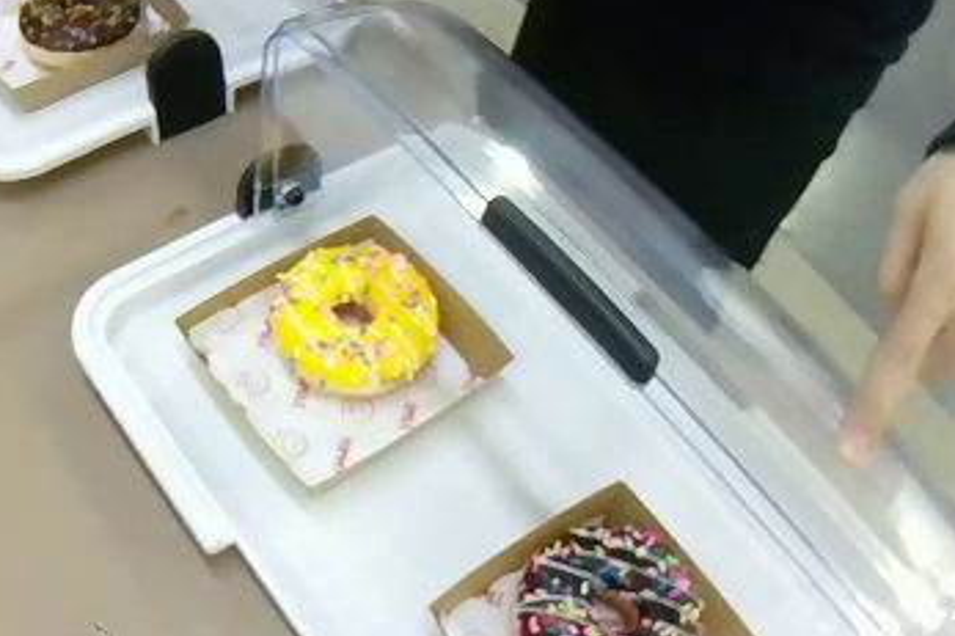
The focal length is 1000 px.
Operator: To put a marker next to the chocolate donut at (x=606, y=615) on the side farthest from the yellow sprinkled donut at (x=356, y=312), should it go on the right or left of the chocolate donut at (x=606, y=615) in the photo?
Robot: Right
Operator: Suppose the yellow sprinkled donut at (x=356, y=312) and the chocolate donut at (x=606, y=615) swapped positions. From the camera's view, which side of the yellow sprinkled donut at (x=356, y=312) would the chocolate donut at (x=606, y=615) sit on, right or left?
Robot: Left
